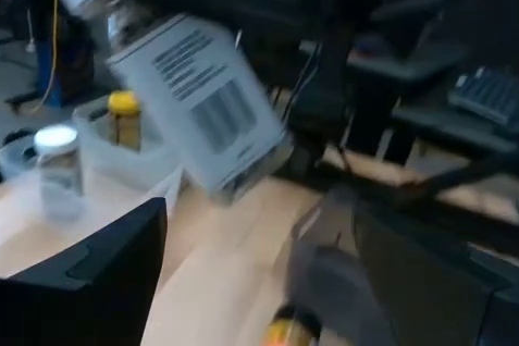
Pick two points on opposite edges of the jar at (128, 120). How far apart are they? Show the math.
Physical span ≈ 4.5 cm
Edge pixels: (110, 122), (139, 120)
Span in pixels = √((139 − 110)² + (122 − 120)²) = 29 px
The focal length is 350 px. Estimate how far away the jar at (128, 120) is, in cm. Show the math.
Distance = focal length × physical span / span in pixels = 350 × 4.5 / 29 = 54.3 cm
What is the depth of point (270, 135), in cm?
14.0
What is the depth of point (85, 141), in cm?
53.7
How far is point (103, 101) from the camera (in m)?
0.60
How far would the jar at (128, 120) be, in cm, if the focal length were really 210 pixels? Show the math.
Distance = focal length × physical span / span in pixels = 210 × 4.5 / 29 = 32.6 cm
